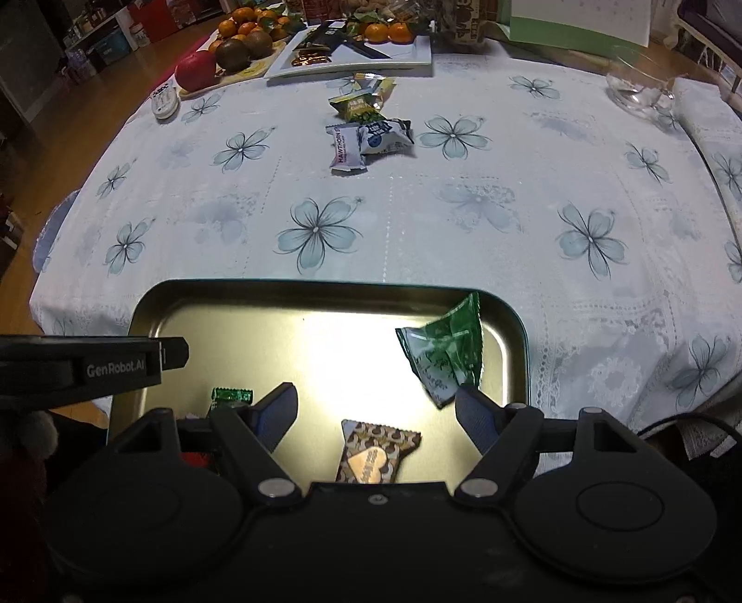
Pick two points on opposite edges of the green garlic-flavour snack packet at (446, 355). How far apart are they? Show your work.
Actual size ≈ 4.9 cm
Endpoints: (413, 371), (481, 339)
Apparent size = √((481 − 413)² + (371 − 339)²) = 75 px
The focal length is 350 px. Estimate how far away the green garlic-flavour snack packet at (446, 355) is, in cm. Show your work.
Distance = focal length × actual size / apparent size = 350 × 4.9 / 75 = 22.9 cm
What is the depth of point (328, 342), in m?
0.25
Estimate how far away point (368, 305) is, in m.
0.26
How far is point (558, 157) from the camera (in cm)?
31.5
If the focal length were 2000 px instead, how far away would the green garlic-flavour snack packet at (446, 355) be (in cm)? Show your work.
Distance = focal length × actual size / apparent size = 2000 × 4.9 / 75 = 130.7 cm
